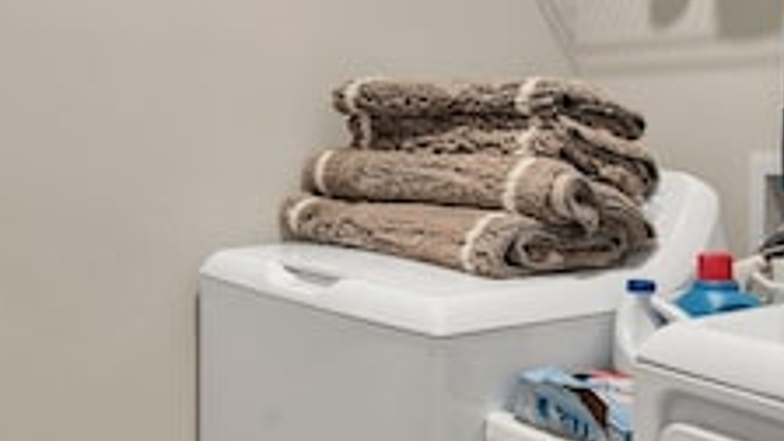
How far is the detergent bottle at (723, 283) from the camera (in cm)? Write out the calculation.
Edges: (674, 300), (762, 300)
Physical span ≈ 11.3 cm
Span in pixels = 762 − 674 = 88 px
Focal length ≈ 1070 px
Depth = focal length × physical span / span in pixels = 1070 × 11.3 / 88 = 137.4 cm
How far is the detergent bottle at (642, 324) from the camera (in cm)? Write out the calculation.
Edges: (614, 367), (677, 308)
Physical span ≈ 11.3 cm
Span in pixels = √((677 − 614)² + (367 − 308)²) = 86 px
Depth = focal length × physical span / span in pixels = 1070 × 11.3 / 86 = 140.6 cm
